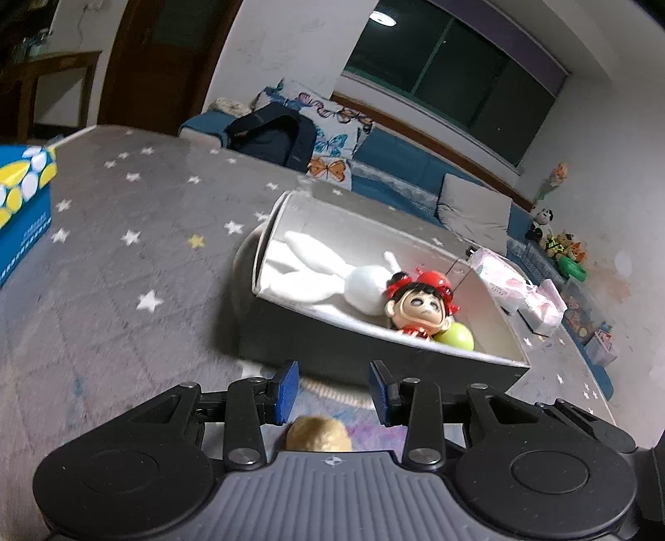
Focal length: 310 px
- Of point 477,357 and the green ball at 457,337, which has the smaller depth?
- point 477,357
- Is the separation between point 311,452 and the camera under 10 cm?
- yes
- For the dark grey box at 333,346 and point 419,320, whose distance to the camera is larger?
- point 419,320
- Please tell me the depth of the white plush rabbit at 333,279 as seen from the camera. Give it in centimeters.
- about 31.7 cm
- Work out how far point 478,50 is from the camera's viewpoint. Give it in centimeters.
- about 193.9 cm
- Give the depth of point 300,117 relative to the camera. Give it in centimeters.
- about 116.4 cm
